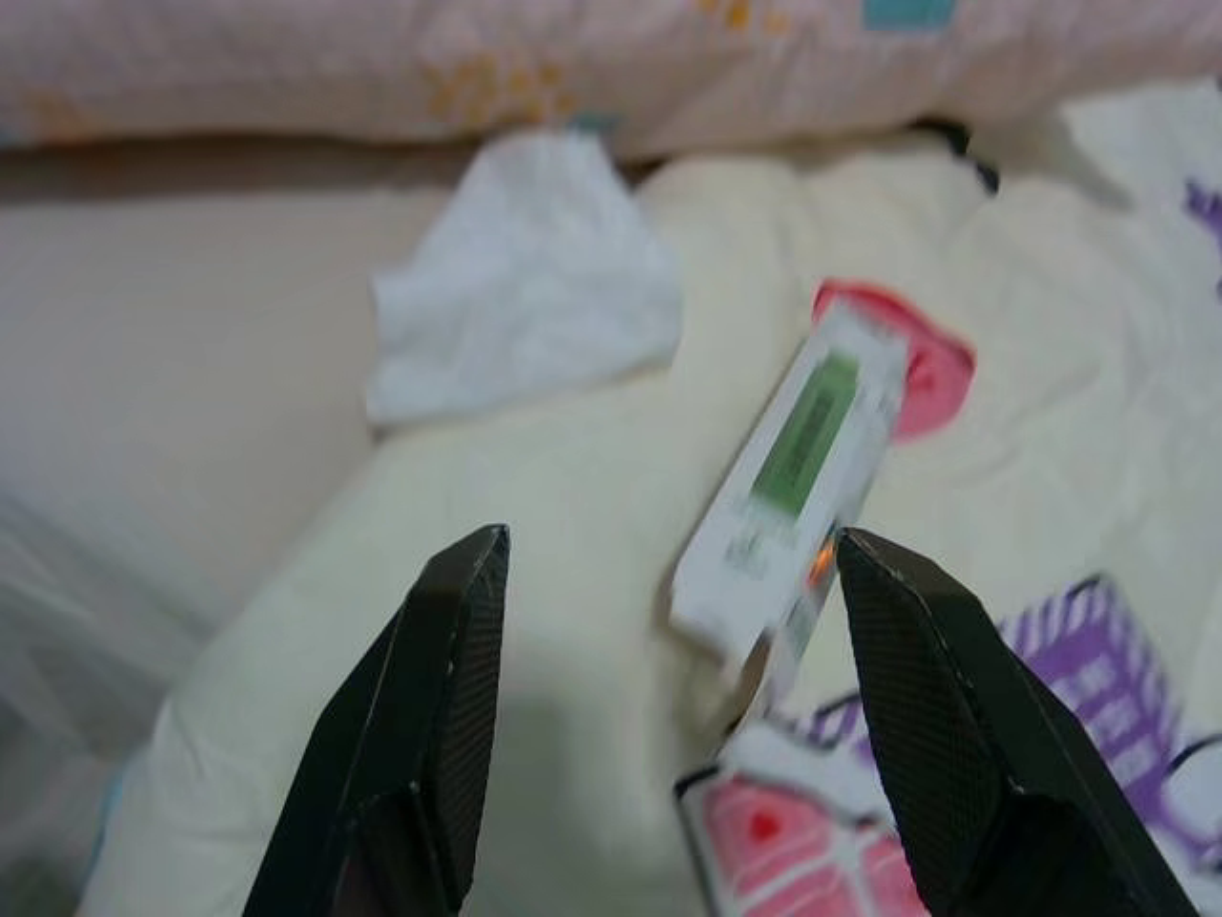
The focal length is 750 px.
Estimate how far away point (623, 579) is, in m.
0.220
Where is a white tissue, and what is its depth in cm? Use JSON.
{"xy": [541, 287], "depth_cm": 23.6}
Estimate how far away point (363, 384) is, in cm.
27.5
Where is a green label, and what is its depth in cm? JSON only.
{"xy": [795, 459], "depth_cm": 23.1}
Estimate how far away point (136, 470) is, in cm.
24.6
